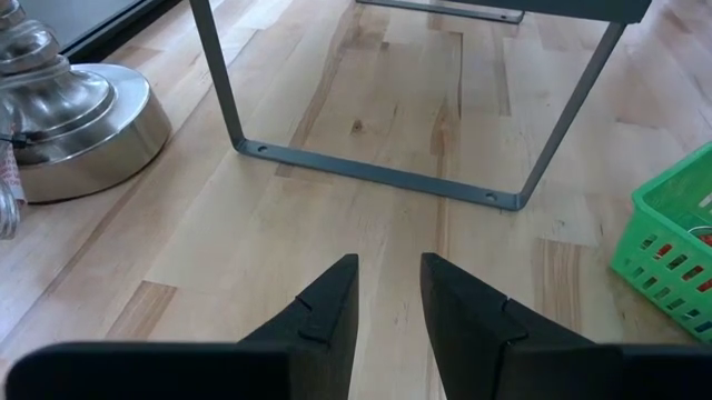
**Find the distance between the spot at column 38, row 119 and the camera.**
Maybe 8.8 inches.

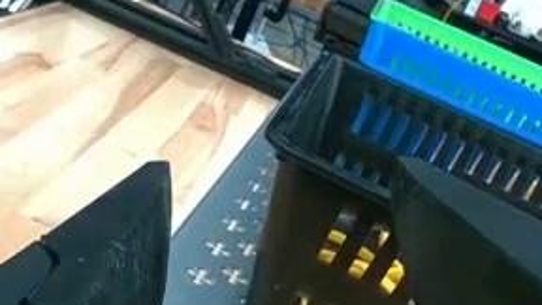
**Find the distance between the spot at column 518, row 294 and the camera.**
Maybe 3.0 inches.

